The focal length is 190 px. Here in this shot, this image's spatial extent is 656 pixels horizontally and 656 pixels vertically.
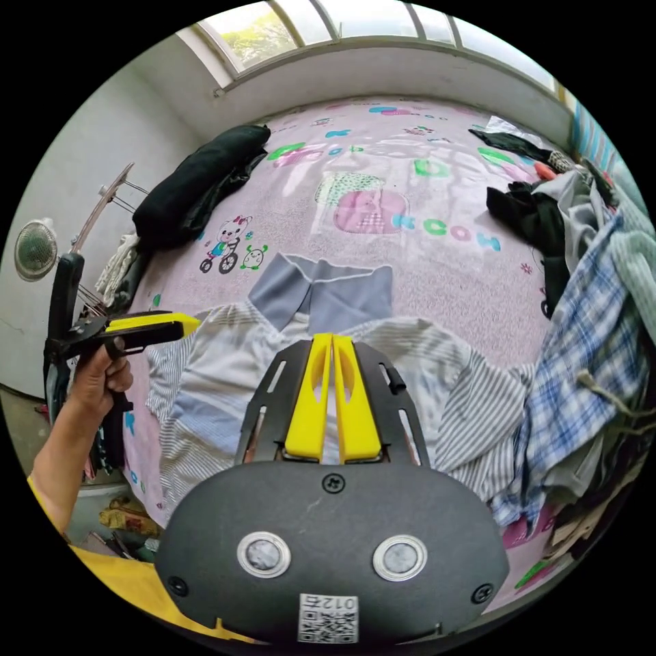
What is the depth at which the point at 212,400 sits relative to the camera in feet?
0.888

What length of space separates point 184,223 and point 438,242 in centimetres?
59.4

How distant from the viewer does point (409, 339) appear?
8.20 inches

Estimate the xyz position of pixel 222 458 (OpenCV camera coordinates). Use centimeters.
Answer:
(-16.7, 19.5, 23.4)

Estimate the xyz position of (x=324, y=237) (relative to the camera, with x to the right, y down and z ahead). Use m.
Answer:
(-0.007, -0.165, 0.304)

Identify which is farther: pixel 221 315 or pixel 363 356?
pixel 221 315

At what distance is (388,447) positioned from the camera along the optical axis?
0.186 feet

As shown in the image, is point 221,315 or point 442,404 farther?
point 221,315

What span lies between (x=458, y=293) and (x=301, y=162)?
529 mm

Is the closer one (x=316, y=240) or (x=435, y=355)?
(x=435, y=355)

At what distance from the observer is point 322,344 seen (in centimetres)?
10.6

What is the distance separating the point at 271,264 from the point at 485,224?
38.9 cm

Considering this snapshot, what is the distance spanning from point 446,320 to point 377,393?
0.668ft

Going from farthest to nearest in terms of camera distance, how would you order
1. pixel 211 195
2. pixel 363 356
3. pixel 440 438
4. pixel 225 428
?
1. pixel 211 195
2. pixel 225 428
3. pixel 440 438
4. pixel 363 356

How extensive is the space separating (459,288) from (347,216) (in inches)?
8.76

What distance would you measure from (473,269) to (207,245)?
0.567 m

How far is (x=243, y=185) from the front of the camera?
1.474 ft

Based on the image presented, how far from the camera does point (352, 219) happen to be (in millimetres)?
302

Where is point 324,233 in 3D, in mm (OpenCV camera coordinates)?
(-7, -174, 307)

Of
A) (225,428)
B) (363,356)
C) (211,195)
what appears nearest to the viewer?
(363,356)

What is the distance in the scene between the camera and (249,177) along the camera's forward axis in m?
0.455

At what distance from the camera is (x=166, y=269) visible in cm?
44.3

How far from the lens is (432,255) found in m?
0.251
